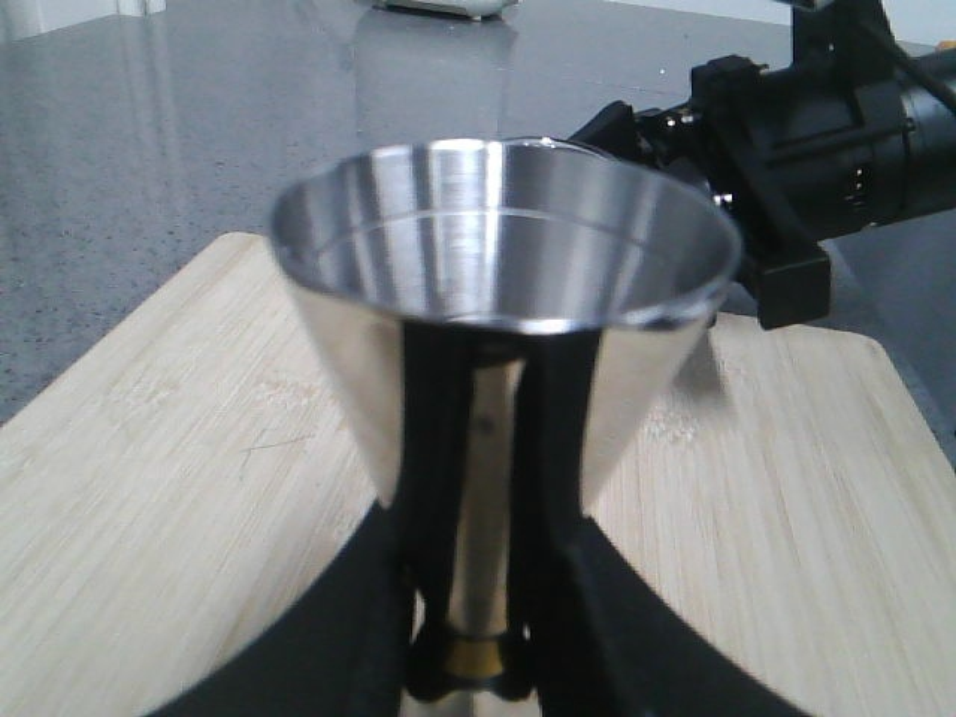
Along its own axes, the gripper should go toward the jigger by three millimetres to the right and forty-three millimetres up.
